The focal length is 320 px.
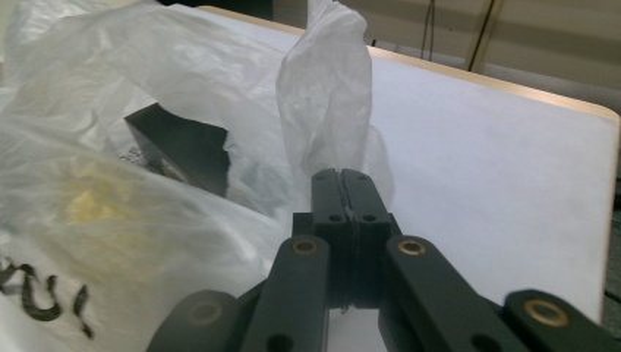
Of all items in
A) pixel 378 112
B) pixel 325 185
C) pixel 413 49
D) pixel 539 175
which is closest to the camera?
pixel 325 185

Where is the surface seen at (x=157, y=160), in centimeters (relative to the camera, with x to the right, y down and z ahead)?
(-12.5, -1.2, 26.0)

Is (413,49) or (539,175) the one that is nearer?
(539,175)

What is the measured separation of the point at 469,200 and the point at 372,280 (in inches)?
8.88

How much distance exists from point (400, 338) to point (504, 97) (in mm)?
399

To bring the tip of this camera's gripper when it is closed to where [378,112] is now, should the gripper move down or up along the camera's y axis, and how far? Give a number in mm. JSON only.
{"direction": "up", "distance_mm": 79}

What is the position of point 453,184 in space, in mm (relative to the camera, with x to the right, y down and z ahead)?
(128, 8, 283)

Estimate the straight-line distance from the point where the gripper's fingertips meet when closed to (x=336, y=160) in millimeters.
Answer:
29

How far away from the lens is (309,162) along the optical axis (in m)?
0.14

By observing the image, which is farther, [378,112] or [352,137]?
[378,112]

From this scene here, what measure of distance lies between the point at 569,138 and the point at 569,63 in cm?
119.8

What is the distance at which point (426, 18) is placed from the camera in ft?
4.49

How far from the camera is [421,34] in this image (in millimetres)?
1418

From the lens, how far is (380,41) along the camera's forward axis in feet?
5.02

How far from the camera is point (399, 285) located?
63mm

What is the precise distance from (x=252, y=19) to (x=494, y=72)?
1.20 metres

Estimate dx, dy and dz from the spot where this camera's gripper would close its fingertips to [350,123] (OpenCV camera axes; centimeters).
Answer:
(0.9, -2.9, 2.6)

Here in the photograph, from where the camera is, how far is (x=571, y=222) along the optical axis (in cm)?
25.2

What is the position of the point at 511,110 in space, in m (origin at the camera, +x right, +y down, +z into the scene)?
(0.228, -0.073, 0.358)

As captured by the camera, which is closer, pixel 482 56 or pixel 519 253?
pixel 519 253

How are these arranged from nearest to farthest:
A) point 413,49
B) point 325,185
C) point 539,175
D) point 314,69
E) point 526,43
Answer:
point 325,185 < point 314,69 < point 539,175 < point 526,43 < point 413,49

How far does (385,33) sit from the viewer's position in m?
1.49

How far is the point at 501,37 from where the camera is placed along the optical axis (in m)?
1.27

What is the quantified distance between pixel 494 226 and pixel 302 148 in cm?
19.3

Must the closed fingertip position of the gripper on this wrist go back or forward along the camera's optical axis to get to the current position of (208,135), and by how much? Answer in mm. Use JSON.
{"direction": "forward", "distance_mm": 142}

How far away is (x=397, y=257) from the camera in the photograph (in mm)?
67
